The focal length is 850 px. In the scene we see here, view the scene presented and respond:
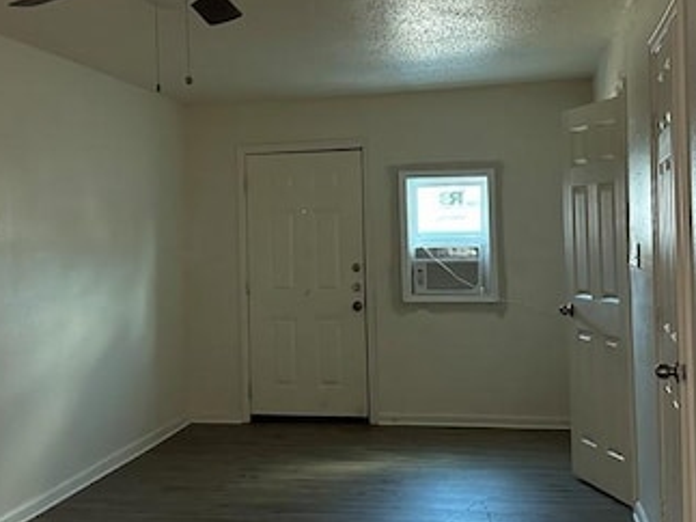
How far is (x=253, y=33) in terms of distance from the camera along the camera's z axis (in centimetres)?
419

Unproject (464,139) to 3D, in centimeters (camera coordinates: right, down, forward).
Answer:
(83, -87, 607)

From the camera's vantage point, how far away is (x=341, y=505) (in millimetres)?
4432

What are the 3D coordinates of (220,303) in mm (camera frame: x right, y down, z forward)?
(-979, 317, 6501)

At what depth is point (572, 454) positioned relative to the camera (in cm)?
511

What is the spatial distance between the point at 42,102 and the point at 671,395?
3361 millimetres

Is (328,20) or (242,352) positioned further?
(242,352)

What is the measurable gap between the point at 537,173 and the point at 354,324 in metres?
1.72

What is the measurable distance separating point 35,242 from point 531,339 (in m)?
3.42

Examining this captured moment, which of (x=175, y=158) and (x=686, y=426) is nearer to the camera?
(x=686, y=426)

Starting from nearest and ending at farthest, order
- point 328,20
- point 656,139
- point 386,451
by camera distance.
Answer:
point 656,139 → point 328,20 → point 386,451

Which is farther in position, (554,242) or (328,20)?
(554,242)

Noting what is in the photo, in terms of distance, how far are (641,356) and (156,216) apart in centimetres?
348

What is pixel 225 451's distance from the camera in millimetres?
5590

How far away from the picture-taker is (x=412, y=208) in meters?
6.23

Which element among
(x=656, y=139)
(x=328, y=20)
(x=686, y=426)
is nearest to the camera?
(x=686, y=426)

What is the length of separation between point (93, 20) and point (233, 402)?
343 centimetres

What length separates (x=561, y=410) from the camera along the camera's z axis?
600 centimetres

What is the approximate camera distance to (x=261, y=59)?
15.7 feet

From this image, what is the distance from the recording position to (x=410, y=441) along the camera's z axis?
5.77 m

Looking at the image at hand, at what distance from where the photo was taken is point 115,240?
5293 mm

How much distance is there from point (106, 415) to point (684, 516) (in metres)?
3.49

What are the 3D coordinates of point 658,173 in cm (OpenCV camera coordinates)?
(112, -32, 311)
